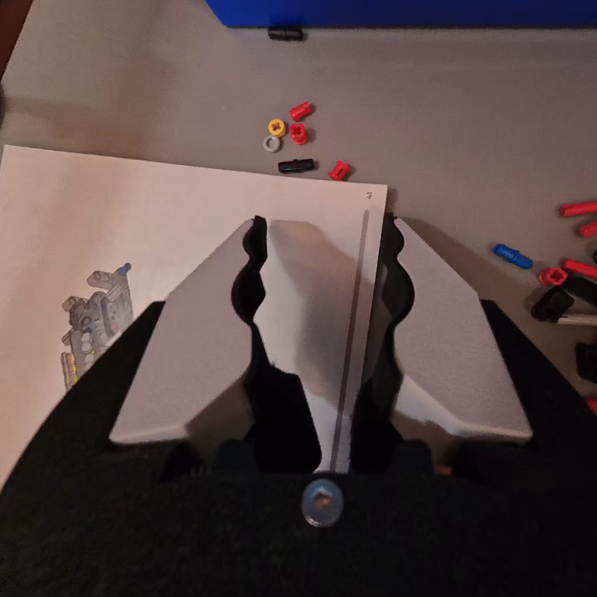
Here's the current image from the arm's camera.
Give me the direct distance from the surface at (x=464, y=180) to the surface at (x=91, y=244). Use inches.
7.0
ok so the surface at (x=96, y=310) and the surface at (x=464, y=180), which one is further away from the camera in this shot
surface at (x=96, y=310)
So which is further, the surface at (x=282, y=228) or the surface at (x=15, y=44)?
surface at (x=15, y=44)
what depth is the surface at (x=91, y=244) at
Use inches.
6.9
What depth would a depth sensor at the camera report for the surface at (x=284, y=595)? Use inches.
1.8
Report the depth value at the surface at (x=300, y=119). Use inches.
6.2
